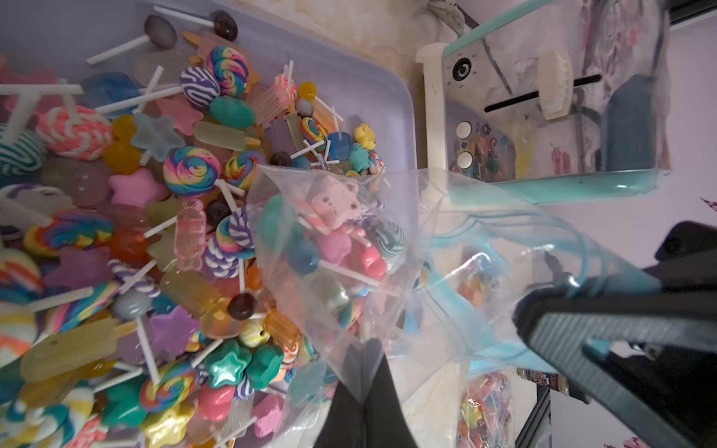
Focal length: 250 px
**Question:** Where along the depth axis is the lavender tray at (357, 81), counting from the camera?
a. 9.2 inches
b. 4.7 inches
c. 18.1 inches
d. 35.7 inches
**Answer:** a. 9.2 inches

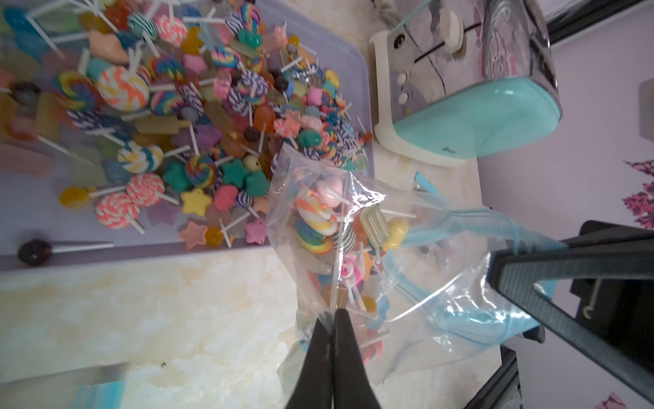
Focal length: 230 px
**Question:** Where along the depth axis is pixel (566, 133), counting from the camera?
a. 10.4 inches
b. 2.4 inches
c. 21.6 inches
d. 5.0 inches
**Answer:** c. 21.6 inches

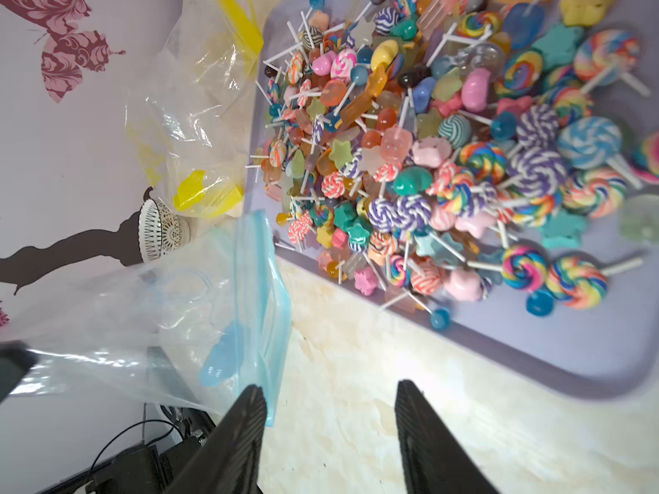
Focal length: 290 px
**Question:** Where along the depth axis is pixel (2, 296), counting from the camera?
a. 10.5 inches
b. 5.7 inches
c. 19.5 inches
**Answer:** c. 19.5 inches

